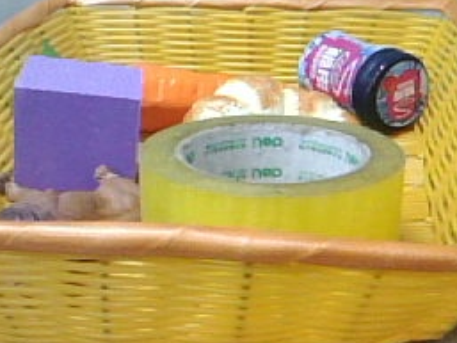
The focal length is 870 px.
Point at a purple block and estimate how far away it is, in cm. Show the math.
Pixel: (75, 107)
Edges: (15, 122), (139, 122)
Size in the image = 139 - 15 = 124 px
Actual size ≈ 5.9 cm
Distance from the camera = focal length * actual size / size in the image = 870 * 5.9 / 124 = 41.4 cm
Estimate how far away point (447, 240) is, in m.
0.383
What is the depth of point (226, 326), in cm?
30.2
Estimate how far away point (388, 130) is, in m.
0.536
